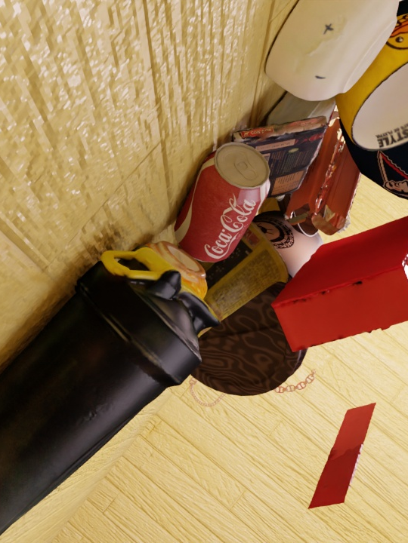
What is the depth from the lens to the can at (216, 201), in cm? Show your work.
Edge pixels: (254, 148), (191, 257)
Physical span across the view: about 9.8 cm
Span in pixels = sqrt((254 - 191)^2 + (257 - 148)^2) = 126 px
Focal length: about 690 px
Distance from the camera = focal length * physical span / span in pixels = 690 * 9.8 / 126 = 53.7 cm
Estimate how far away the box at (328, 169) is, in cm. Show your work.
Edge pixels: (339, 119), (285, 215)
Physical span across the view: about 13.1 cm
Span in pixels = sqrt((339 - 285)^2 + (215 - 119)^2) = 110 px
Distance from the camera = focal length * physical span / span in pixels = 690 * 13.1 / 110 = 82.2 cm
